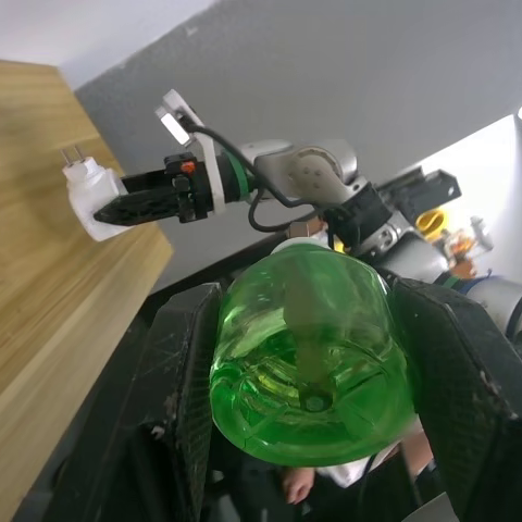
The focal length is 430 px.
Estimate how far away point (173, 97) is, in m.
0.373
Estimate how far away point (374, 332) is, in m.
0.080
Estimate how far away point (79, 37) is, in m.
0.498
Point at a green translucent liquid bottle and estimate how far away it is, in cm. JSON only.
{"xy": [310, 388], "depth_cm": 8.6}
